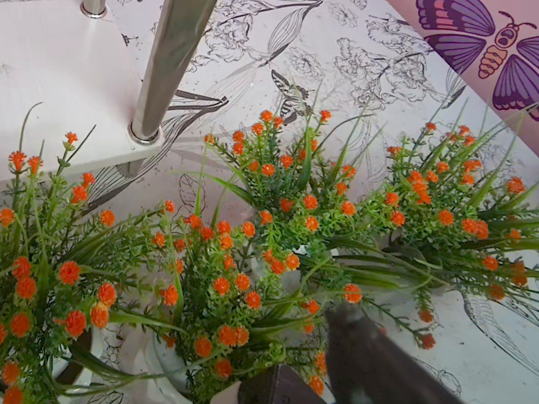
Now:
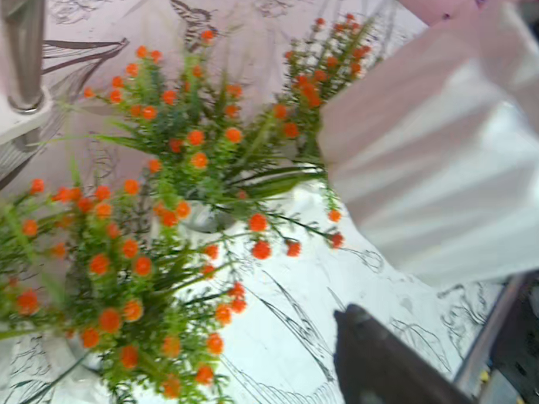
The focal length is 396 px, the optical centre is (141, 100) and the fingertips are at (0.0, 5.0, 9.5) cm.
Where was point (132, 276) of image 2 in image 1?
[241, 306]
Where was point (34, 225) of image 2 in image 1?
[163, 238]
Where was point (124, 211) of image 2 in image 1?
[239, 249]
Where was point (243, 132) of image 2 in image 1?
[354, 208]
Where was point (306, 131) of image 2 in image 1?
[408, 225]
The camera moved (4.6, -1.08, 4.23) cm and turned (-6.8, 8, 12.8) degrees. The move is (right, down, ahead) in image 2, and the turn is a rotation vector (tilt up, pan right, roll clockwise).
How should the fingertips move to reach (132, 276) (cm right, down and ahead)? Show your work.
Same point in image 1: (241, 306)
Lens distortion: small
Corrected for the turn = (241, 306) rotated by (6.8, -8, -12.8) degrees = (215, 226)
Disparity in x = 215 - 132 = 83 px
Pixels from centre = 215 - 141 = 74 px
Depth = (focal length · move right - pixels from centre · move ahead) / disparity = (396 · 4.6 - 74 · 4.23) / 83 = (1821.6 - 313.02) / 83 = 1508.58 / 83 = 18.2 cm
Right of the camera ≈ -0.4 cm
Down from the camera ≈ 7.6 cm
Offset = (right, down, depth) - fingertips = (-0.4, 7.6, 18.2) - (0.0, 5.0, 9.5) = (-0.4, 2.6, 8.7) cm
Between the fingers? no
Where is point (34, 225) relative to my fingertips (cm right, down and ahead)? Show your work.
Same point in image 1: (163, 238)
Lens distortion: small
Corrected for the turn = (163, 238) rotated by (6.8, -8, -12.8) degrees = (132, 185)
Disparity in x = 132 - 34 = 98 px
Pixels from centre = 132 - 141 = -9 px
Depth = (focal length · move right - pixels from centre · move ahead) / disparity = (396 · 4.6 - (-9) · 4.23) / 98 = (1821.6 - (-38.07)) / 98 = 1859.67 / 98 = 19.0 cm
Right of the camera ≈ -5.1 cm
Down from the camera ≈ 5.6 cm
Offset = (right, down, depth) - fingertips = (-5.1, 5.6, 19.0) - (0.0, 5.0, 9.5) = (-5.1, 0.6, 9.5) cm
Between the fingers? no
